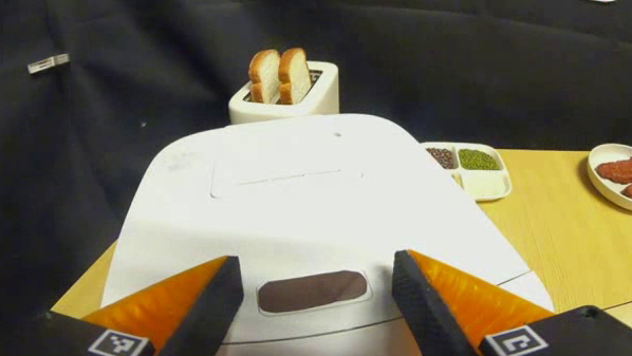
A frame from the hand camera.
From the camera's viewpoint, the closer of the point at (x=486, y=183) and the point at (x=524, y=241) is the point at (x=524, y=241).
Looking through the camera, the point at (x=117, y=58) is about 64.4 centimeters away.
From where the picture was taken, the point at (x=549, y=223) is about 40.8 centimeters away.
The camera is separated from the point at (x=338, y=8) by 52.3 centimeters.
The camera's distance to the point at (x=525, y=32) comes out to 47.1 centimeters.
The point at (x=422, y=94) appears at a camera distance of 60.2 centimeters.
